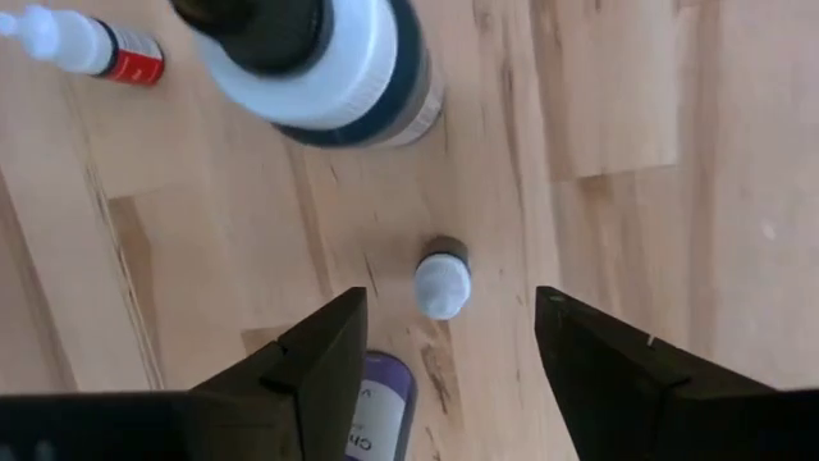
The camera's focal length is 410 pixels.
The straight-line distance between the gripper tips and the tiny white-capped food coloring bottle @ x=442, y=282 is 13 millimetres.
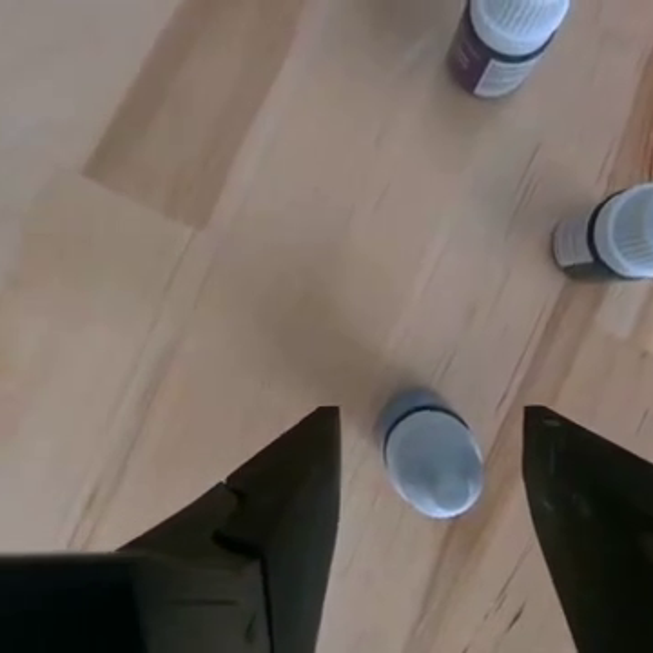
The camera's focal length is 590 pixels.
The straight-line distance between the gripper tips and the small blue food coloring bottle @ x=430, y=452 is 7 millimetres.
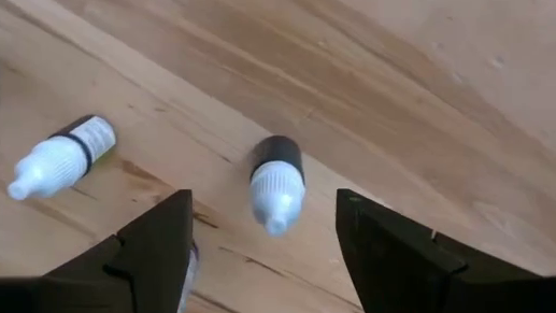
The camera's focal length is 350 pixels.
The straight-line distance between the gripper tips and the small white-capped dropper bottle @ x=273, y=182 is 7 millimetres.
